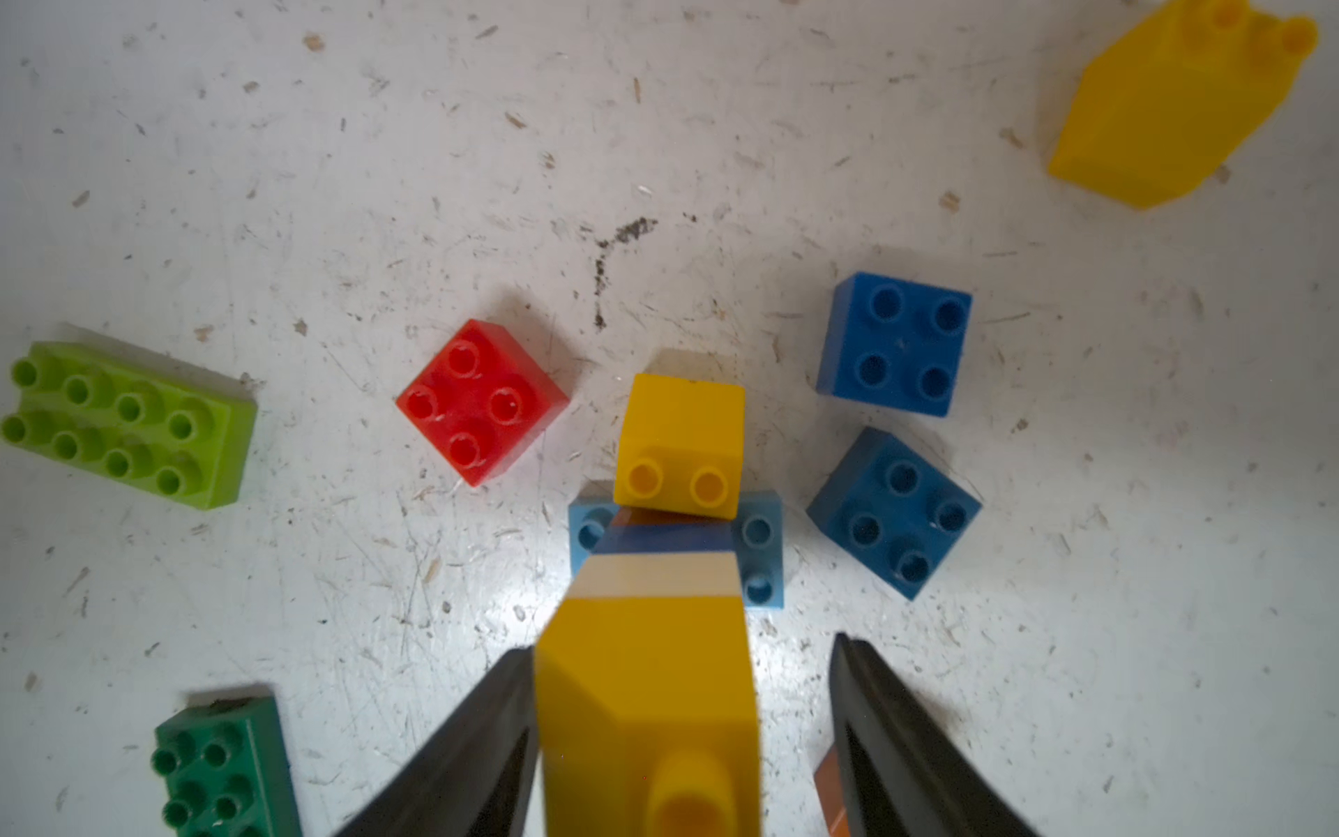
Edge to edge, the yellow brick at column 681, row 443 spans 3 cm.
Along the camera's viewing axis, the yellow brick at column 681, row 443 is 12 cm out.
